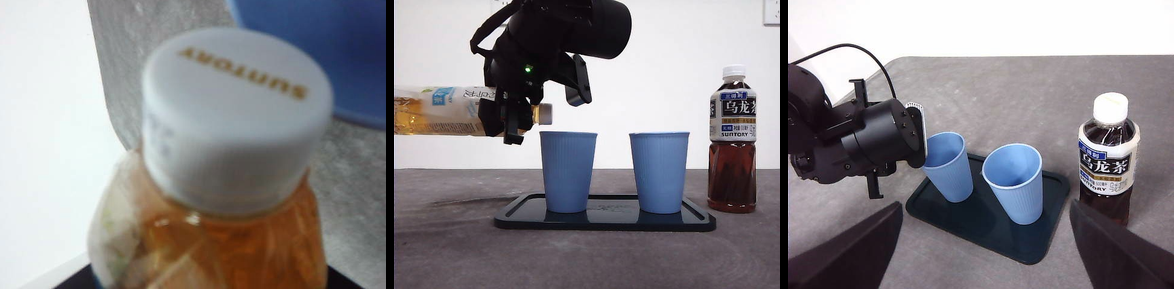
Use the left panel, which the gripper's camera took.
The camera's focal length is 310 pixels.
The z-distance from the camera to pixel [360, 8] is 4 inches.
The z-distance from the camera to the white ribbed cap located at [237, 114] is 6 inches.
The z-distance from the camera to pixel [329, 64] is 3 inches.
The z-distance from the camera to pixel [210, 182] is 7 inches.
